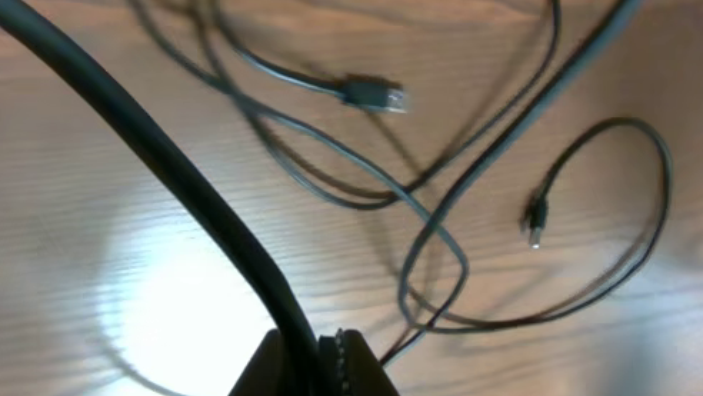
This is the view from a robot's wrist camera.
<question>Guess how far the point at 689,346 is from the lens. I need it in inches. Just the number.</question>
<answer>18</answer>
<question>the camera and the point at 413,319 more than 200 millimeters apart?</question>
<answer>yes</answer>
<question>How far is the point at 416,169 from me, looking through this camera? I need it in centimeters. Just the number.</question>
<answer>30</answer>
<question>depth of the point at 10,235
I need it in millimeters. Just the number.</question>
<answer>223</answer>
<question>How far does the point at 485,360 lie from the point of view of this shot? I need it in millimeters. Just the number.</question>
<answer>368</answer>
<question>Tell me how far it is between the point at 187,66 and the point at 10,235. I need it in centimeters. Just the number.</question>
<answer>13</answer>
